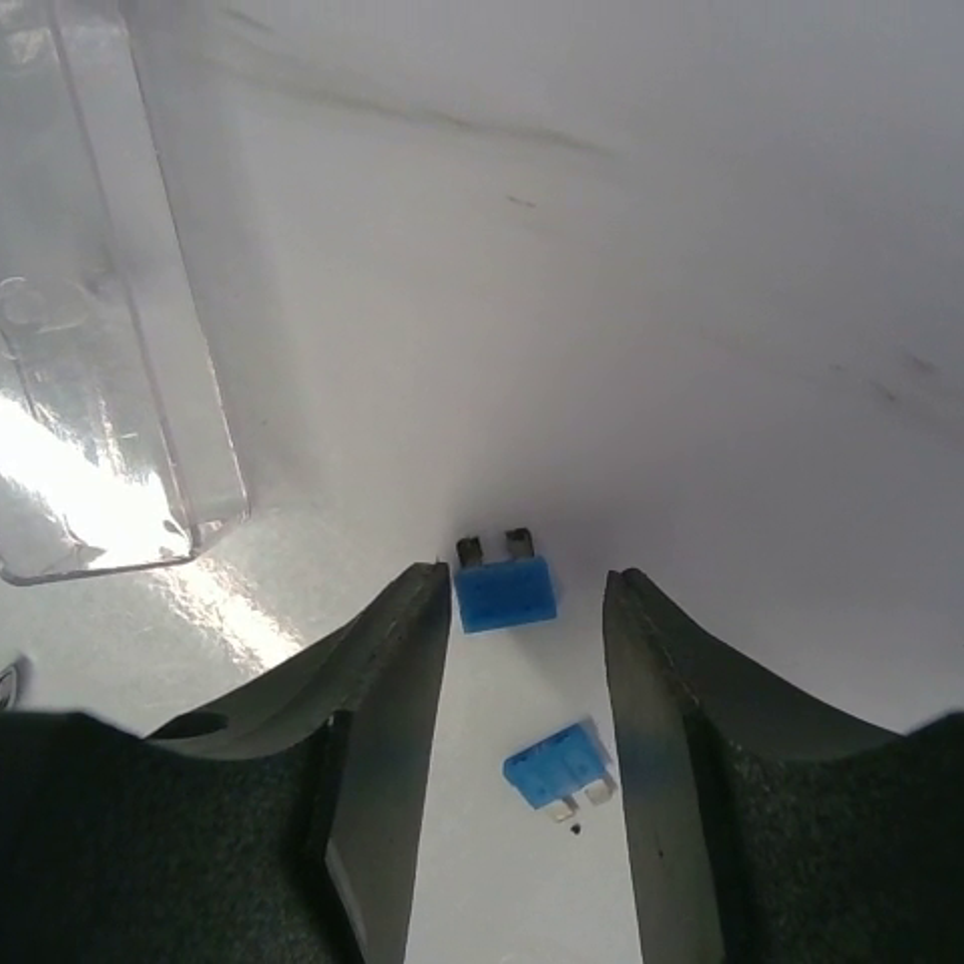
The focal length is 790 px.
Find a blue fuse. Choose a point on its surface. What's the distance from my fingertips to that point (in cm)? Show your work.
Where the fingertips would meet: at (509, 583), depth ≈ 14.9 cm
Blue fuse: at (563, 764), depth ≈ 16.8 cm
Forward = object depth − fingertip depth = 16.8 − 14.9 = 1.9 cm
Right of the fingertips ≈ 1.1 cm
Down from the fingertips ≈ 4.1 cm
Straight-line distance = √(forward² + right² + down²) = √(1.9² + 1.1² + 4.1²) = 4.7 cm
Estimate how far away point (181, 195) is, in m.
0.141
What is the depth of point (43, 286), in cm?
14.6
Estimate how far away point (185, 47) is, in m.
0.134
